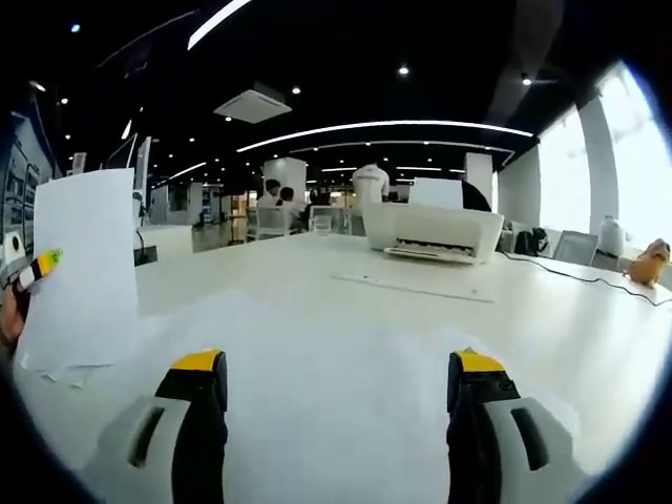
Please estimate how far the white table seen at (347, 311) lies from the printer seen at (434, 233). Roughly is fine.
Approximately 46 centimetres.

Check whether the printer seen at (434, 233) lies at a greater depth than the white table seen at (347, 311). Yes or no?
Yes

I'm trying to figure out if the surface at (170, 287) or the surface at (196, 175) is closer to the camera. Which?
Closer: the surface at (170, 287)

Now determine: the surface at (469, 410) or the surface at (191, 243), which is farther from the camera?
The surface at (191, 243), by depth.

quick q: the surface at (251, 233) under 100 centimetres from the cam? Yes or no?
No

